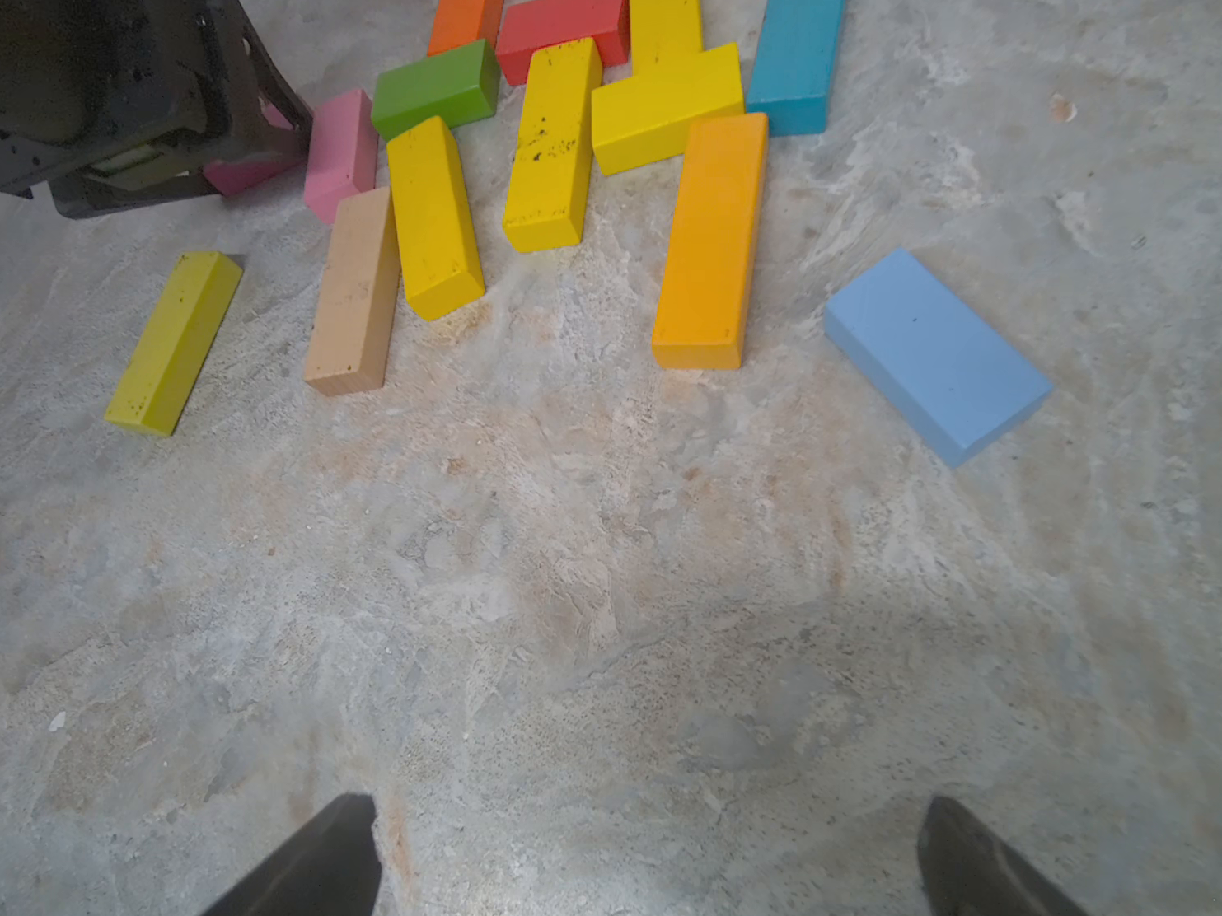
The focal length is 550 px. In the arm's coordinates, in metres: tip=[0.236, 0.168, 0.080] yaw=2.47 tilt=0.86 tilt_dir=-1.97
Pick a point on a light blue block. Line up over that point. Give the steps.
Light blue block: at (935, 351)
Going straight down, the gripper lands at: (716, 782)
Offset right in the picture ≈ 0.072 m
Offset up in the picture ≈ 0.109 m
Picture right, in the arm's axes = (cos(yaw), sin(yaw)) = (cos(2.47), sin(2.47)) = (-0.783, 0.622)
Picture up, in the arm's axes = (-sin(yaw), cos(yaw)) = (-0.622, -0.783)
Move = offset right × picture right + offset up × picture up = 0.072 × (-0.783, 0.622) + 0.109 × (-0.622, -0.783) = (-0.124, -0.041) m
Target = tip + move = (0.236, 0.168) + (-0.124, -0.041) = (0.112, 0.127) m
Length of the move = √((-0.124)² + (-0.041)²) = 0.131 m
Lined up before moving (within 0.02 m)? 0.131 ≥ 0.02, so no
